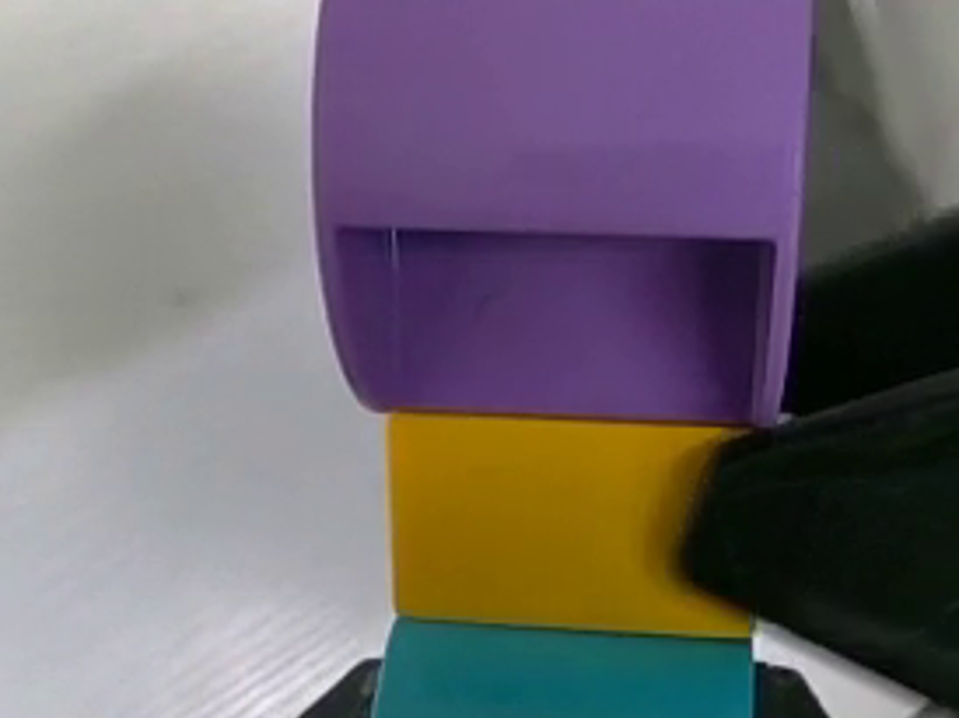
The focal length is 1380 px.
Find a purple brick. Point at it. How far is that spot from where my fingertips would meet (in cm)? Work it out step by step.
Where the fingertips would meet: at (524, 706), depth: about 14.9 cm
Purple brick: at (561, 82), depth: about 8.9 cm
Ahead = object depth - fingertip depth = 8.9 - 14.9 = -6.0 cm
Right of the fingertips: about 0.5 cm
Down from the fingertips: about -4.7 cm
Straight-line distance = sqrt(ahead^2 + right^2 + down^2) = sqrt((-6.0)^2 + 0.5^2 + (-4.7)^2) = 7.6 cm
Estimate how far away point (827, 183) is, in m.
0.345
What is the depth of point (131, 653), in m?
0.240
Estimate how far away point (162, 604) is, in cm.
24.3
